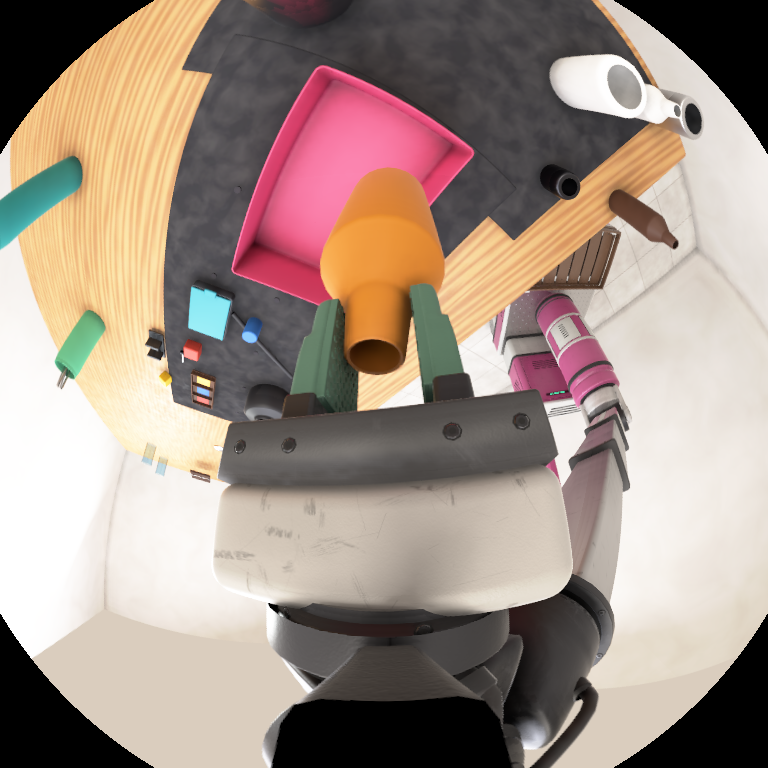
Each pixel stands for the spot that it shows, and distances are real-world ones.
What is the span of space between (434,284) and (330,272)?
53 millimetres

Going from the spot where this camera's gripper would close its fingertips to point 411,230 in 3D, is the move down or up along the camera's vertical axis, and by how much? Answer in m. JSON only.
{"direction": "up", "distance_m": 0.042}

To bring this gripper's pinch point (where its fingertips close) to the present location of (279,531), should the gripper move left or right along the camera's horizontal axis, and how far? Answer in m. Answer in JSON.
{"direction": "left", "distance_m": 0.024}

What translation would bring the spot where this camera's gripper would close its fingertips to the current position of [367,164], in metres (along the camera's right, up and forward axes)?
(-0.025, 0.316, 0.198)

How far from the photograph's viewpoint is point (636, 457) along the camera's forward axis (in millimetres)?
1104

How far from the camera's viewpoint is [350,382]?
118 millimetres

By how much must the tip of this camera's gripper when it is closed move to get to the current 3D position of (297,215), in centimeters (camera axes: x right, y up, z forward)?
(-15.1, 26.6, 26.6)

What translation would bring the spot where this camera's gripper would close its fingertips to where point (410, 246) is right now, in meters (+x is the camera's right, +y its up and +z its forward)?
(0.013, 0.033, -0.015)

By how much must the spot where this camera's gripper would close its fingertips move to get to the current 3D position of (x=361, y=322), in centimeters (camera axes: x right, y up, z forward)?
(-0.8, -0.7, -2.7)

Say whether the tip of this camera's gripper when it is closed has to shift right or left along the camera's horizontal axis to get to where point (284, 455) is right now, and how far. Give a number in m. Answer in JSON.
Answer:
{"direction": "left", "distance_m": 0.026}

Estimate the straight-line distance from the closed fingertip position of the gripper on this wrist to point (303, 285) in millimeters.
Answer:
374

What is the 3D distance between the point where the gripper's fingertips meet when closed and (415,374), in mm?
688

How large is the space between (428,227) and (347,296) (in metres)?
0.058

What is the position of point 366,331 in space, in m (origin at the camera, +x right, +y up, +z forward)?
(-0.006, 0.019, 0.098)

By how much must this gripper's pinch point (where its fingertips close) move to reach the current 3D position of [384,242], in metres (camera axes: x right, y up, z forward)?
(0.001, 0.034, -0.017)

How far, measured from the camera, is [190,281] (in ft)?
1.565

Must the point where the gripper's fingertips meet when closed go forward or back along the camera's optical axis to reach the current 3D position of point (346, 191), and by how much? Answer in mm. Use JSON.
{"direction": "forward", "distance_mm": 237}

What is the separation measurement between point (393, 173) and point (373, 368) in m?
0.172

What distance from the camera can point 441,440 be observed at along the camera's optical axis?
0.062m

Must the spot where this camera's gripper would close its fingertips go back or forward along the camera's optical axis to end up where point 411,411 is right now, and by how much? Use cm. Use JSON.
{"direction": "back", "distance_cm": 6.0}
